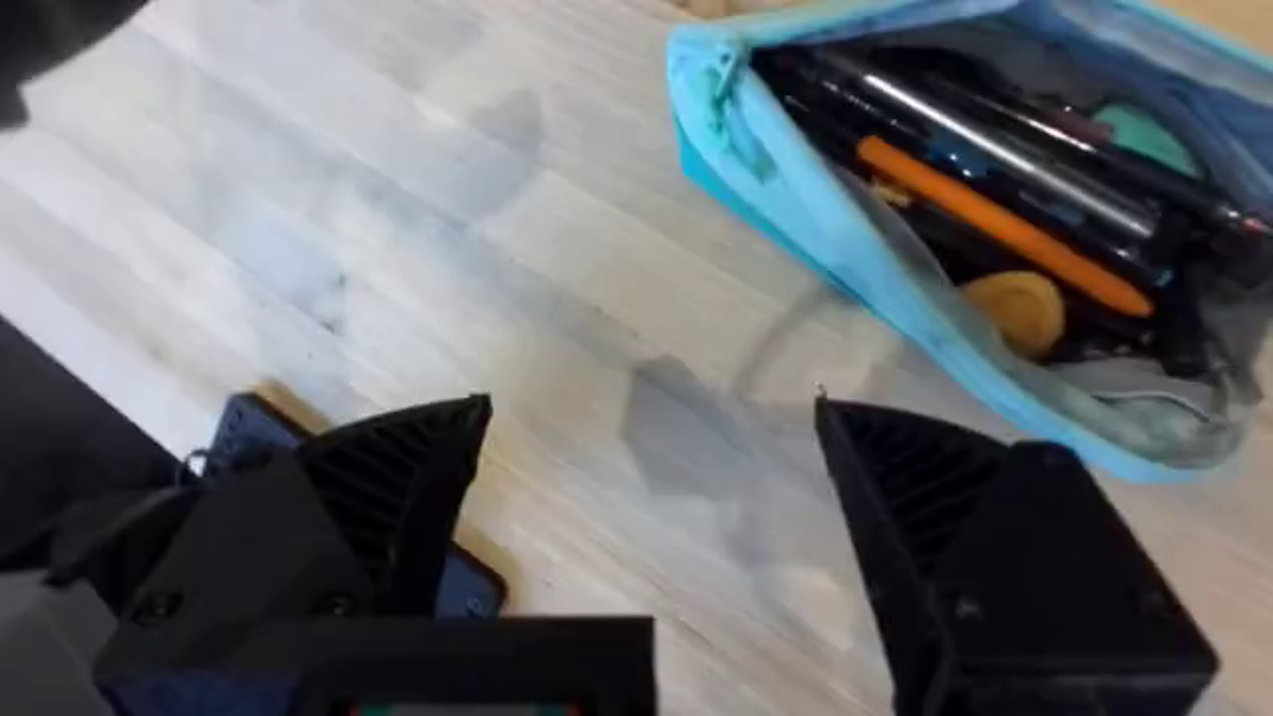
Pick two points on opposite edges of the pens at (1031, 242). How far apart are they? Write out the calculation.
Physical size ≈ 11.4 cm
Opposite edges: (859, 142), (1150, 312)
Size in the image = √((1150 − 859)² + (312 − 142)²) = 337 px
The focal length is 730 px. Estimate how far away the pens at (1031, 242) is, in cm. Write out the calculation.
Distance from the camera = focal length × physical size / size in the image = 730 × 11.4 / 337 = 24.7 cm
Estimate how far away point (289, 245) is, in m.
0.412
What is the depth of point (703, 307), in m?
0.333
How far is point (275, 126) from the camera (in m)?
0.409
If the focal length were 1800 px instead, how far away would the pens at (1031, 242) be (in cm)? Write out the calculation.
Distance from the camera = focal length × physical size / size in the image = 1800 × 11.4 / 337 = 60.9 cm
